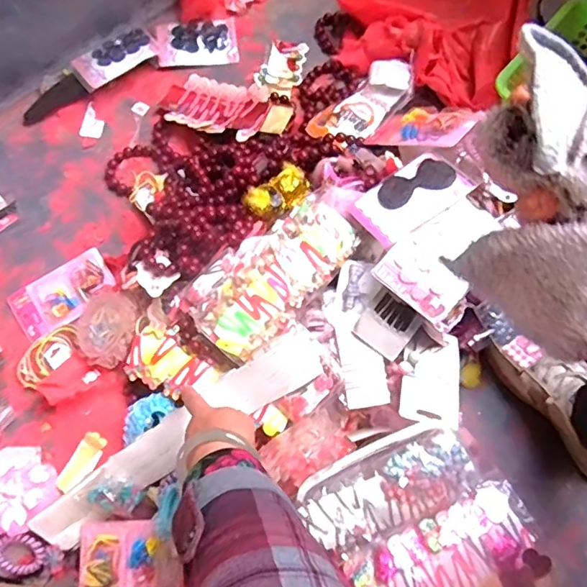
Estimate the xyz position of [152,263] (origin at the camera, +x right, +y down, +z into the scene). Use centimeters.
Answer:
(-18.4, -3.9, 69.9)

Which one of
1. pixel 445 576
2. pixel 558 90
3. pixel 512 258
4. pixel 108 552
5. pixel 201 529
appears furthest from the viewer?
pixel 108 552

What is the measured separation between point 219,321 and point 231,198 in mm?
191

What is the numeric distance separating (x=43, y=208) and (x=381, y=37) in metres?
0.571

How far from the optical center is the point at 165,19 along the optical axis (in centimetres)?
88.5

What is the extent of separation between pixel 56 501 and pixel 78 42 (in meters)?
0.666

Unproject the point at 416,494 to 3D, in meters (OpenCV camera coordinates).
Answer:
(0.127, 0.206, 0.550)

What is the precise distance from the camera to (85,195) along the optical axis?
2.616 ft

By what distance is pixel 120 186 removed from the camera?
785 mm

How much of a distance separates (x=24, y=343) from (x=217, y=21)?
589mm

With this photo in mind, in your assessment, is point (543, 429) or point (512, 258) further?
point (543, 429)

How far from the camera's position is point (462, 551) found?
51.7 centimetres

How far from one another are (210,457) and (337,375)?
0.231 m

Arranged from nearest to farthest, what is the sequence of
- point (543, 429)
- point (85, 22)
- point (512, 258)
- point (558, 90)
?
point (558, 90) < point (512, 258) < point (543, 429) < point (85, 22)

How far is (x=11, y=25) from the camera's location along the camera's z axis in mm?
747

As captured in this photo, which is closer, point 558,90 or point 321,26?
point 558,90

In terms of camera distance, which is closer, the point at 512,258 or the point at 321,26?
the point at 512,258

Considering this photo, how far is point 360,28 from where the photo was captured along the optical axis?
88.5 cm

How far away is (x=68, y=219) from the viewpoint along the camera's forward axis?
78.4 centimetres

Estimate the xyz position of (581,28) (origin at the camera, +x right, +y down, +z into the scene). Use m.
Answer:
(0.460, -0.423, 0.856)

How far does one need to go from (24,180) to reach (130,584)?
1.901 ft

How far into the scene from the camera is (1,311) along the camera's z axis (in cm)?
73.7

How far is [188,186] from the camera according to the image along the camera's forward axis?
0.757 meters
